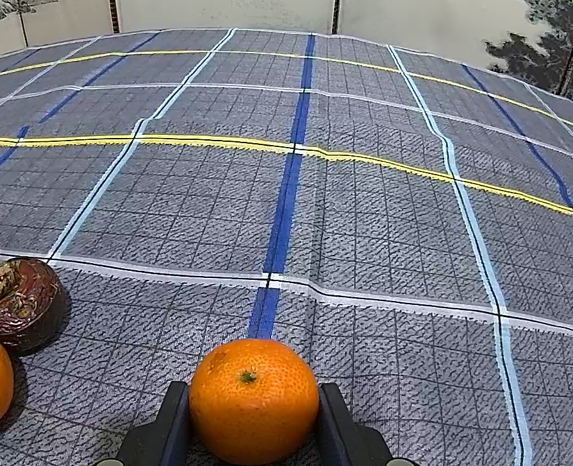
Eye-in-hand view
What's the depth of the point at (x=551, y=275) in this frame in mm? Use a full sentence.

The distance between the camera and the point at (x=551, y=275) comes out to 179 millimeters.

Given the point at (x=209, y=355) and the point at (x=166, y=463), return the one closer to the camera. Use a full sentence.

Comparing the point at (x=209, y=355) with the point at (x=166, y=463), the nearer to the camera is the point at (x=166, y=463).

Give the depth of the point at (x=507, y=9) relative to the camera. Use mm. Use a full sentence.

The depth at the point at (x=507, y=9) is 601 millimeters.

Is the point at (x=254, y=233) more distant from the camera than 130 millimeters?

Yep.

What is the distance between the camera and the point at (x=572, y=310) in mm? Use a full sentence.

From where the picture was taken, the point at (x=572, y=310) is about 162 millimeters away.

Please determine how far apart the point at (x=209, y=355) and the point at (x=551, y=275) are. Use mm. Use a full sentence.

The direct distance between the point at (x=209, y=355) and the point at (x=551, y=275) works out to 183 millimeters.

Quick one: depth of the point at (x=526, y=180) in mm? Use a full sentence.

From the lens, the point at (x=526, y=180) is about 253 millimeters away.

Q: distance between the point at (x=166, y=463) and the point at (x=254, y=233) in mm? Use a full sentence.

From the point at (x=166, y=463) to the point at (x=254, y=233) it is 120 millimeters.

